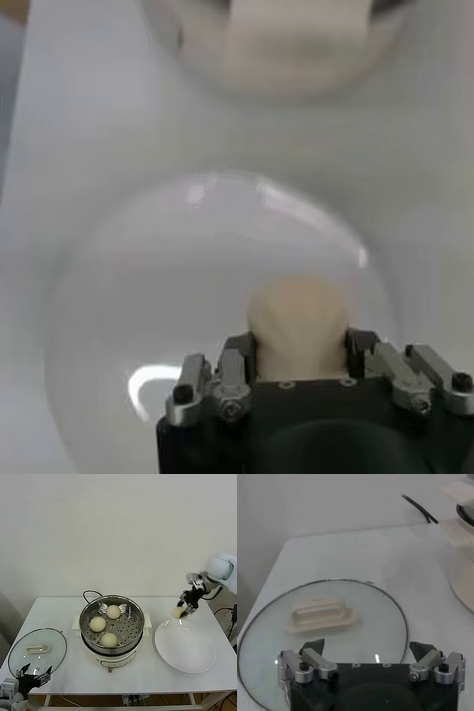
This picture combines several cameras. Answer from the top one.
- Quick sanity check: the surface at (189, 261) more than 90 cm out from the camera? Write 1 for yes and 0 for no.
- 0
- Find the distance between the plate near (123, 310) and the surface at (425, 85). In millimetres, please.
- Just about 397 mm.
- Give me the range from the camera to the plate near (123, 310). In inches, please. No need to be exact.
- It's 16 in away.
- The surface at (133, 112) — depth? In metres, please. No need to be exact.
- 0.43 m or so.
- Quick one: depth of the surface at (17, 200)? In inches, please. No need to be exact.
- The depth is 16 in.
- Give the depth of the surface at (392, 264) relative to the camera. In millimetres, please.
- 424 mm or so.
